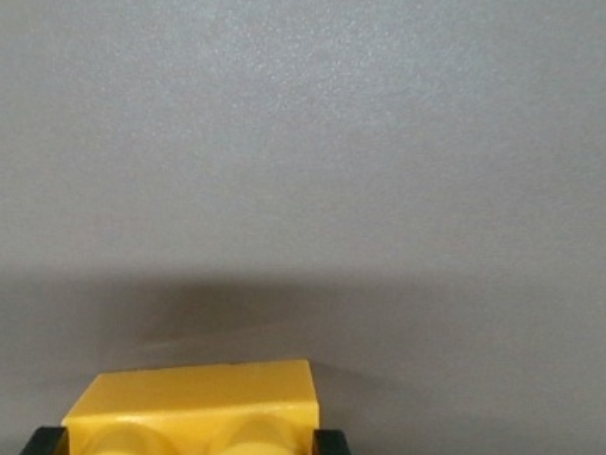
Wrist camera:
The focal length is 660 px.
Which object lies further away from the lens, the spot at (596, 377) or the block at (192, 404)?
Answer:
The spot at (596, 377) is further.
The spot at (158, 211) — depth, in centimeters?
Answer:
I'd say 18.1 centimeters.
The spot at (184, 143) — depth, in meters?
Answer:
Close to 0.180 meters.
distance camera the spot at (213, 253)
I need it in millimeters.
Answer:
Close to 183 millimeters.
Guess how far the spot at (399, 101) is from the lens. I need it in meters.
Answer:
0.183 meters from the camera.
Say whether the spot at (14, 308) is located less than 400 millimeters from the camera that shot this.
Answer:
Yep.
